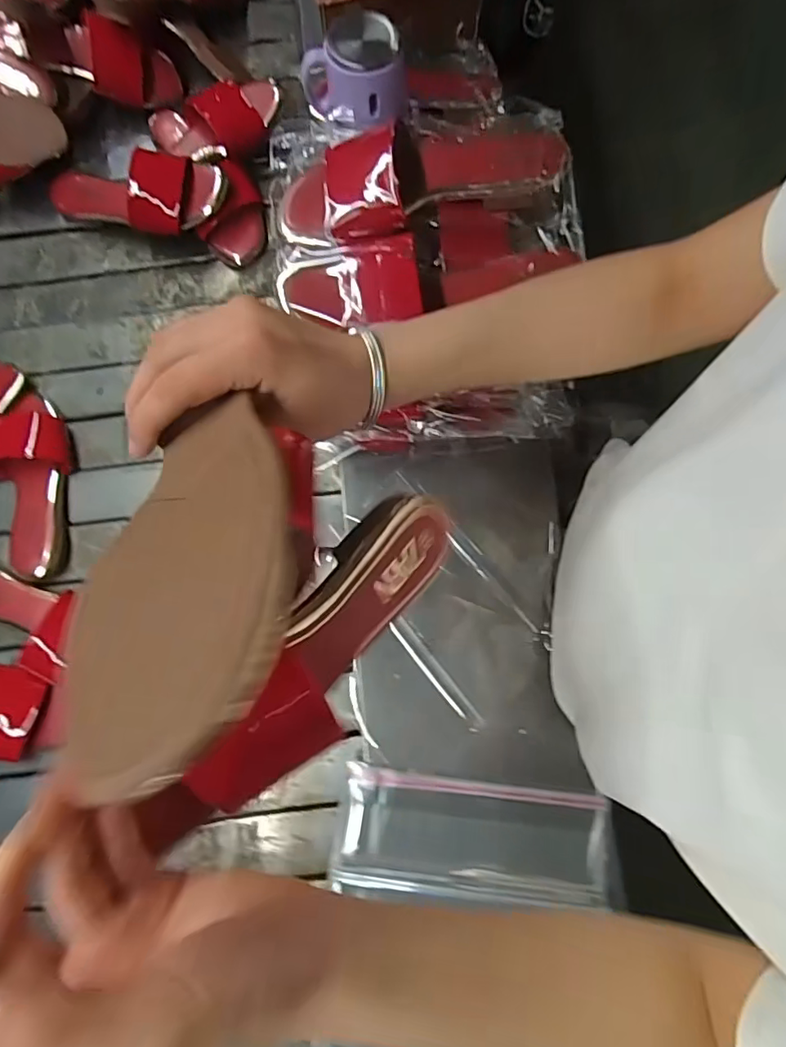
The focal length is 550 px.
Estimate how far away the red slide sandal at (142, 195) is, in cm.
69.0
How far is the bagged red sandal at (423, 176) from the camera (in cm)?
42.5
